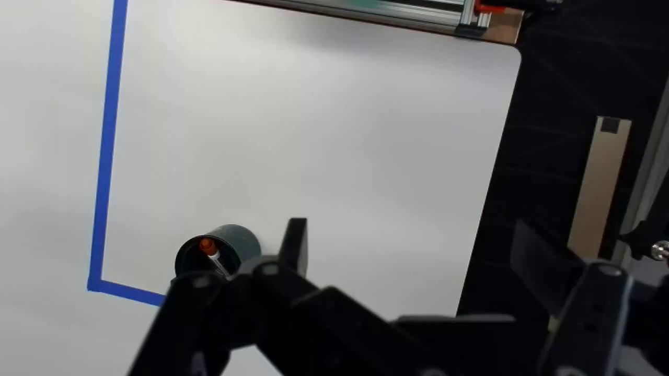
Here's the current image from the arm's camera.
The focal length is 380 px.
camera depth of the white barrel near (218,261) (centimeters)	55.8
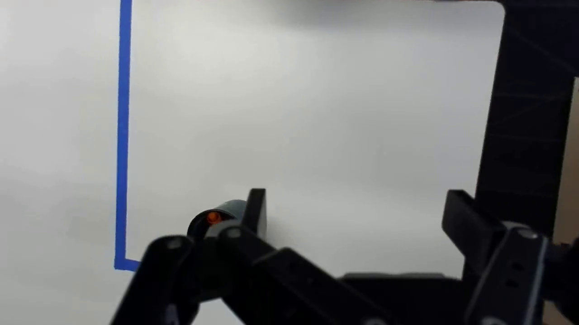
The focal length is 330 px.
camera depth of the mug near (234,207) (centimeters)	52.7
